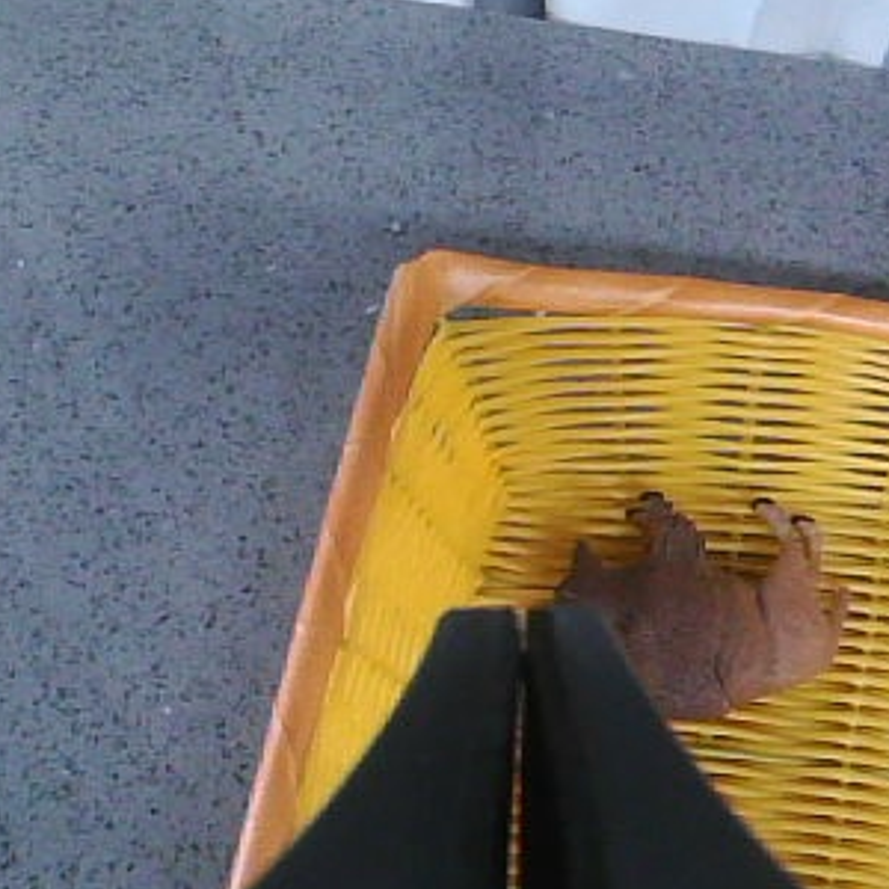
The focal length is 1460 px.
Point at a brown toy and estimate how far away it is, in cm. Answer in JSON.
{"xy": [718, 638], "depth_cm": 40.1}
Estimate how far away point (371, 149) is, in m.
0.511
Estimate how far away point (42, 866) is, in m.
0.397
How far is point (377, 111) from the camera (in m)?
0.518
